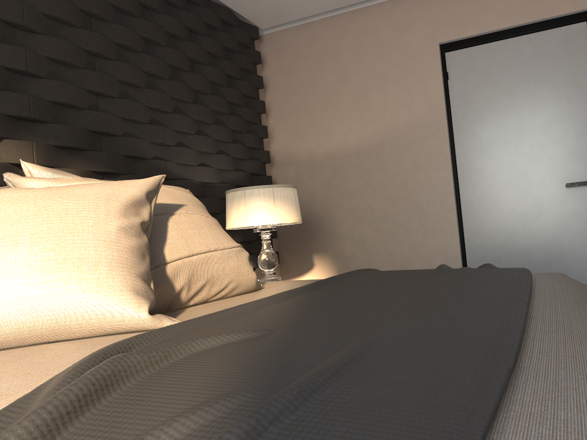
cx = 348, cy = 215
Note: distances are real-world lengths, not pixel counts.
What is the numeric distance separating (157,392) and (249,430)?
0.20 metres

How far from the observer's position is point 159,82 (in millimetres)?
2943

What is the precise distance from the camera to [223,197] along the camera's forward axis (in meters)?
3.37

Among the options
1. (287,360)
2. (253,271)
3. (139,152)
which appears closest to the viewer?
(287,360)

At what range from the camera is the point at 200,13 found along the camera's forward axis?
337 centimetres

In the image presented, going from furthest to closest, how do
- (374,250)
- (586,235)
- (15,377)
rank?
(374,250), (586,235), (15,377)

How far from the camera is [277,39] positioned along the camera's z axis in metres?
4.15

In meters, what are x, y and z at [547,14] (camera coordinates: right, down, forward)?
(1.33, -1.34, 3.37)

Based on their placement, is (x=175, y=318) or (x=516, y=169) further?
(x=516, y=169)

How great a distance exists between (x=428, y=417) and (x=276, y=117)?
386 cm

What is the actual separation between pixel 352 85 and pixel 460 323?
330 cm

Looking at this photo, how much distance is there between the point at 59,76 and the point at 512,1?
282cm

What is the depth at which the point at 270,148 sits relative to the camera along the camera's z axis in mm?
4176

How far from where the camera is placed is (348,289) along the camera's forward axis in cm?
135

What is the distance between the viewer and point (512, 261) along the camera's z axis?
11.5 feet

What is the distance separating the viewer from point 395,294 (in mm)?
1182

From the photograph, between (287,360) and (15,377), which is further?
(15,377)

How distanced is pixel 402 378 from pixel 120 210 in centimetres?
86

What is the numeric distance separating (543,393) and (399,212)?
318 centimetres

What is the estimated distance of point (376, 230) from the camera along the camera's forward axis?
12.6 feet

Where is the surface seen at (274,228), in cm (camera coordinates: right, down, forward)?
(-45, 8, 305)

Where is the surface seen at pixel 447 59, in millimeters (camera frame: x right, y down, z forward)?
(719, -1136, 3676)

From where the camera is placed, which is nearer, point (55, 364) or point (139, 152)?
point (55, 364)
